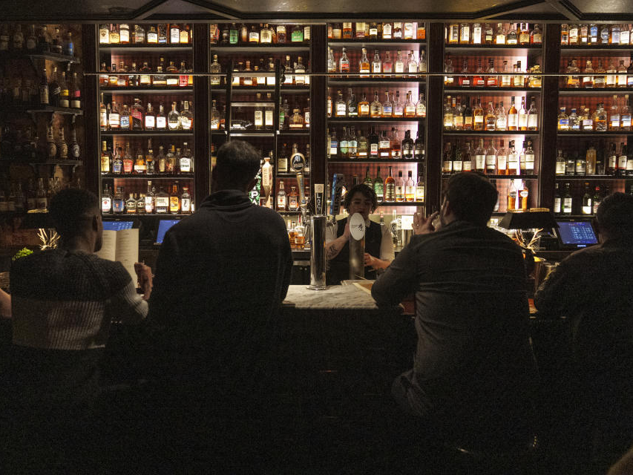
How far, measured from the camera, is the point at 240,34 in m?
4.61

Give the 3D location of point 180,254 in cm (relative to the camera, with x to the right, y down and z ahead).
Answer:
(-35, 4, 133)

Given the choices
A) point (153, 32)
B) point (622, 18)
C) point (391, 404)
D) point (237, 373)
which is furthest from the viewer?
point (153, 32)

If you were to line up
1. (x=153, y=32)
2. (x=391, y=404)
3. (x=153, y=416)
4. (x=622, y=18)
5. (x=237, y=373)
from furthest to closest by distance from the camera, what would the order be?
1. (x=153, y=32)
2. (x=622, y=18)
3. (x=391, y=404)
4. (x=153, y=416)
5. (x=237, y=373)

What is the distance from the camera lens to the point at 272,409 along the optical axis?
1.47 metres

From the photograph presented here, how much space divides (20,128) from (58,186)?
1.89 ft

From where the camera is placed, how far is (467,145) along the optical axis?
16.1 ft

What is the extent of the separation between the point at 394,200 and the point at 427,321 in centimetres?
327

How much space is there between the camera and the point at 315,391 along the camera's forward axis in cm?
198

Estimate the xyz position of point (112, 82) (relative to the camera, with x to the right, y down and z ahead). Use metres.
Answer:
(-1.85, -1.41, 4.60)

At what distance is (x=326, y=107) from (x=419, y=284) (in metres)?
3.26

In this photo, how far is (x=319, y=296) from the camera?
209 centimetres

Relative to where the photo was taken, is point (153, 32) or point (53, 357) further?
point (153, 32)

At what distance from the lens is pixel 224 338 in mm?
1361

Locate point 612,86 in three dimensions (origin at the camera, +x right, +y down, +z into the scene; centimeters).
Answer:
(267, -136, 466)

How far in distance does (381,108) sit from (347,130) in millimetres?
363

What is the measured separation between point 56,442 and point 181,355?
1.51 ft

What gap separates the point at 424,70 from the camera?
4608 millimetres

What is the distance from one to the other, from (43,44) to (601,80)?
488cm

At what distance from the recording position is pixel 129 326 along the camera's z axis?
72.8 inches

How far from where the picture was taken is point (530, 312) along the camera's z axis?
198cm

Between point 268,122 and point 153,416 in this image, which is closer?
point 153,416
